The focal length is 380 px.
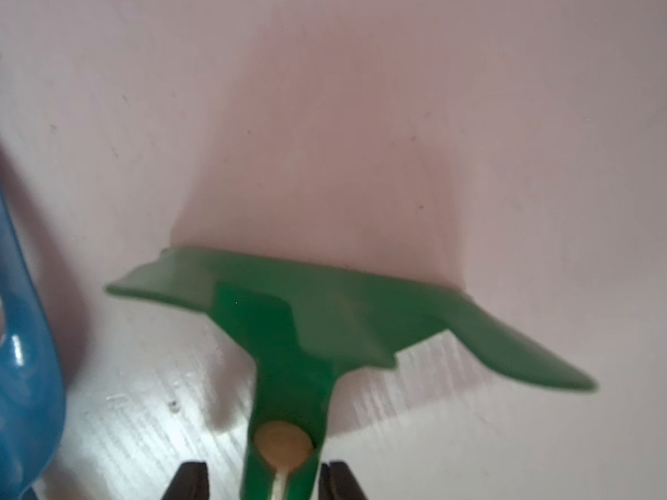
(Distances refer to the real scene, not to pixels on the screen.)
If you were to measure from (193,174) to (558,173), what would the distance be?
0.079 meters

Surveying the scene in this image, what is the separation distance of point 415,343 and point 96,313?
0.263 feet

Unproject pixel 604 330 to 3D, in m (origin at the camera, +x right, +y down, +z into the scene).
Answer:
(0.064, 0.019, 0.103)

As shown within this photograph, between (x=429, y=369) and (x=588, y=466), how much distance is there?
0.053 m

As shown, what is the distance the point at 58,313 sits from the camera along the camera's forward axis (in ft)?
0.280

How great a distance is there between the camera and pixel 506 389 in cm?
10.5

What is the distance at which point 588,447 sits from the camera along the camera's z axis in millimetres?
113

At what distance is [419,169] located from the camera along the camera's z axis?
88 millimetres

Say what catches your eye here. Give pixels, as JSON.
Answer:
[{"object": "hand rake", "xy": [311, 312]}]

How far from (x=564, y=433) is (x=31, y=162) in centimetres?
14.6

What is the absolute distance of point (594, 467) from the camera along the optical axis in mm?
115

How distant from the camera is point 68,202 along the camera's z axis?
7.9 centimetres

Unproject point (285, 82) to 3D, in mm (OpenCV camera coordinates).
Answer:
(-11, -32, 79)

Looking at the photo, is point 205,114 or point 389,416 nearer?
point 205,114

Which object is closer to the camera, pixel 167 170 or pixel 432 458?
pixel 167 170

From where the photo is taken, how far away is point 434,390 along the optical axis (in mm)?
103

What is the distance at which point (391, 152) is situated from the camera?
0.282ft
